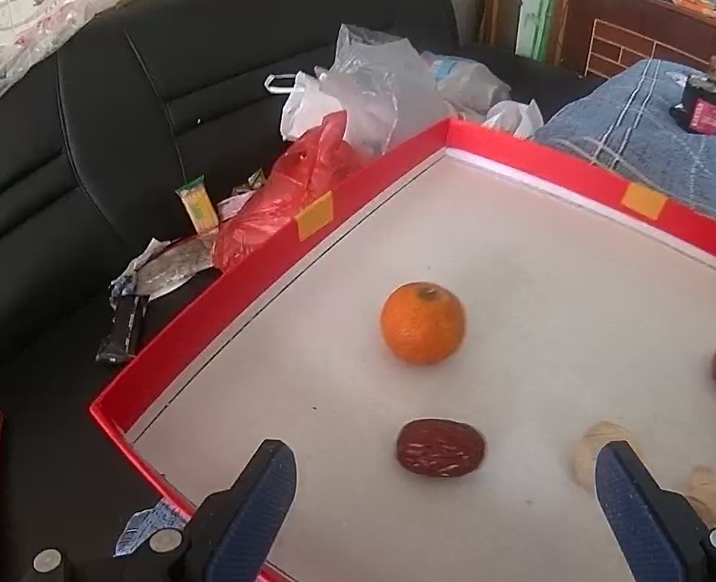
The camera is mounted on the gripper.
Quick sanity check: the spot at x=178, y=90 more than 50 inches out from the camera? no
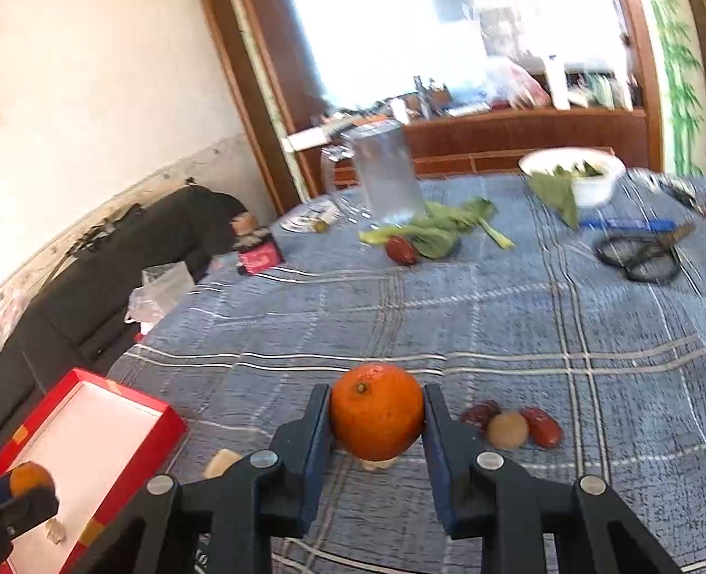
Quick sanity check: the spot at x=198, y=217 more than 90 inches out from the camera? no
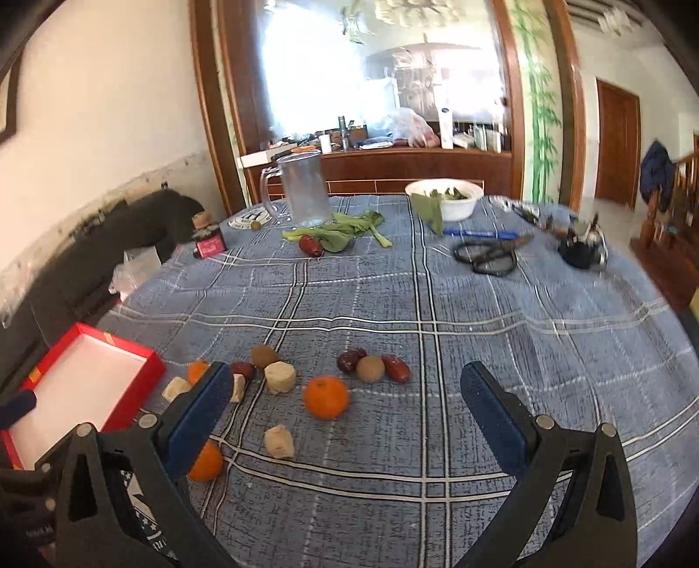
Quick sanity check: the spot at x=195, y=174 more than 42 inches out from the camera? yes
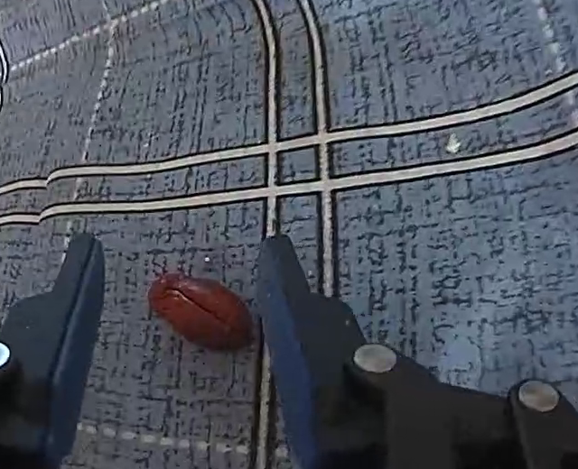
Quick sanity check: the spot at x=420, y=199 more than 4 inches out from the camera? yes
